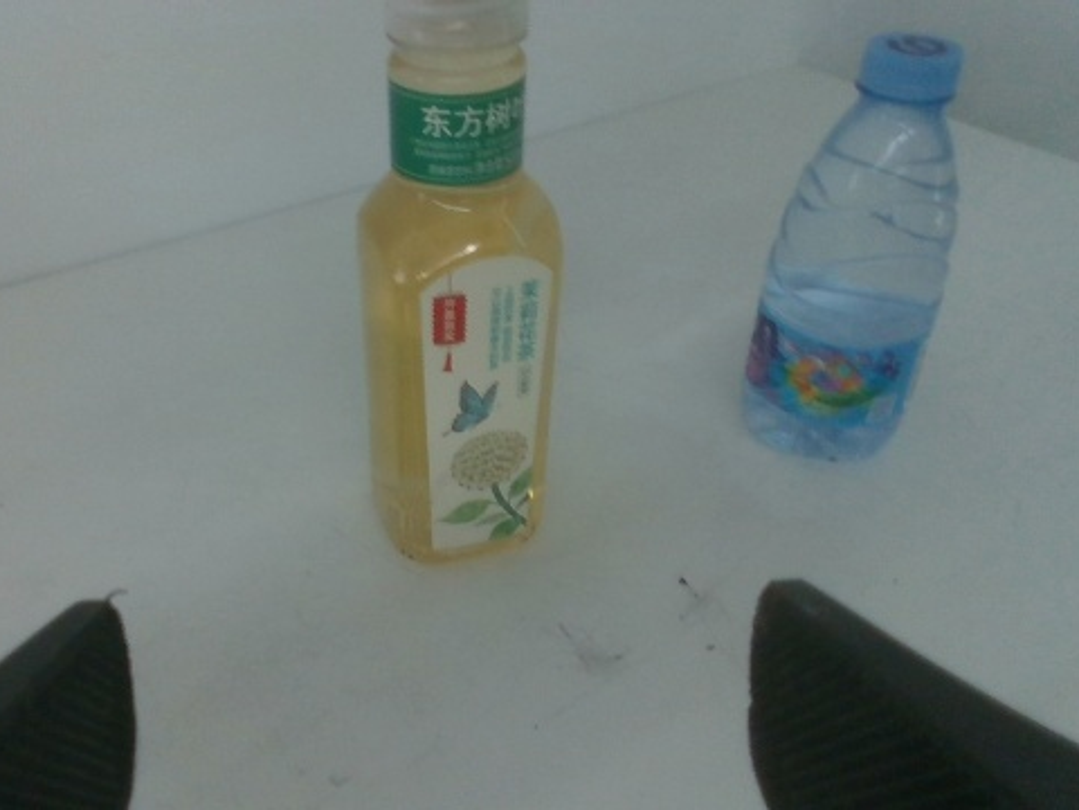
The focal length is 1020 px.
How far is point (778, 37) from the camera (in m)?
0.788
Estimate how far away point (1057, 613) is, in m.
0.360
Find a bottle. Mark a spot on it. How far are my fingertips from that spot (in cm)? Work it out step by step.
Where the fingertips would meet: at (450, 655), depth ≈ 11.9 cm
Bottle: at (459, 235), depth ≈ 29.5 cm
Forward = object depth - fingertip depth = 29.5 - 11.9 = 17.6 cm
Right of the fingertips ≈ 0.8 cm
Down from the fingertips ≈ -8.0 cm
Distance = √(forward² + right² + down²) = √(17.6² + 0.8² + (-8.0)²) = 19.3 cm
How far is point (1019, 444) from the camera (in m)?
0.434
